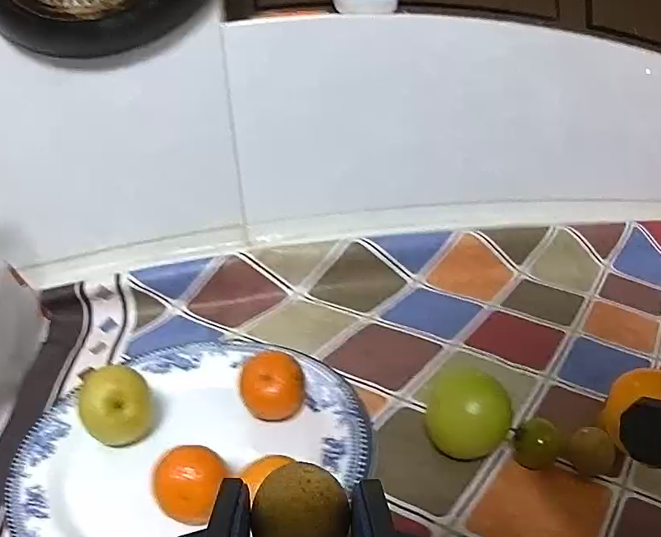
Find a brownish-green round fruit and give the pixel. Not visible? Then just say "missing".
[300, 513]
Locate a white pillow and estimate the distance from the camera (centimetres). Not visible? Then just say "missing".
missing
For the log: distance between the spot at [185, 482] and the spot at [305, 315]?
22.1 cm.
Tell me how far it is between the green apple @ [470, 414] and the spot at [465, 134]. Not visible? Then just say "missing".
30.3 cm.
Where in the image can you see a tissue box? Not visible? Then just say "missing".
missing
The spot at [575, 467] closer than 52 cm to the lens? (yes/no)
Yes.
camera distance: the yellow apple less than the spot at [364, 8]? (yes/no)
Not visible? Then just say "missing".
Yes.
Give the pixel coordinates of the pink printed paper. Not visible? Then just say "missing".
missing
